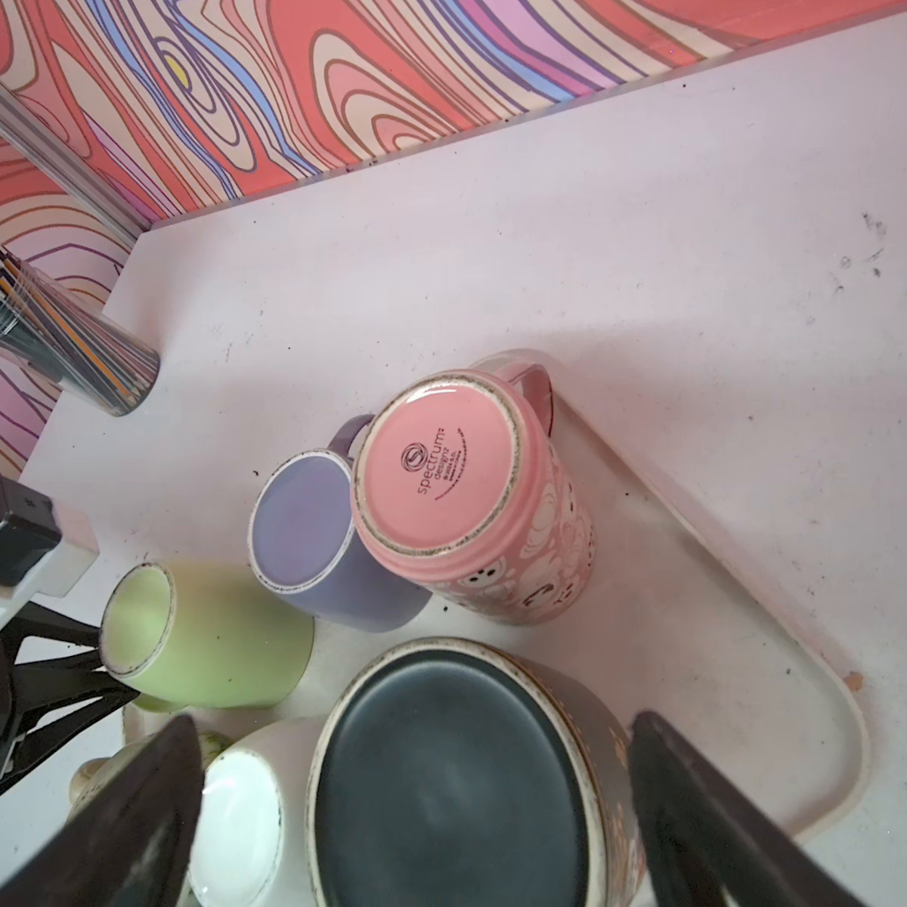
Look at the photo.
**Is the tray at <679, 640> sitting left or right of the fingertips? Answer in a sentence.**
To reach the tray, the hand has to go right.

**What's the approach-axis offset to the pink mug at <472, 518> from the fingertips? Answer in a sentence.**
Measured along the approach axis, the fingertips are short of the pink mug at <472, 518> by 94 mm.

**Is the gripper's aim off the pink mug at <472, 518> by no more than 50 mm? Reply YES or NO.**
YES

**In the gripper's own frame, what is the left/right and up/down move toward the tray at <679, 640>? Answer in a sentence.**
To line the gripper up with the tray at <679, 640> in its own frame, it should move 132 mm right and 95 mm down.

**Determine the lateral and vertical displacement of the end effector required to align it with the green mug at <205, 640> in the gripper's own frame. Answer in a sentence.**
The sideways and vertical offset from the gripper's axis to the green mug at <205, 640> is 103 mm left and 117 mm down.

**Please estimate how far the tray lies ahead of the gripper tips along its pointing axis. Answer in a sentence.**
Depth-wise, along the approach, the tray lies in front of the fingers by 113 mm.

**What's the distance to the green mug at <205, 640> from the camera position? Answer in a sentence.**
The estimated depth of the green mug at <205, 640> from the camera is 269 mm.

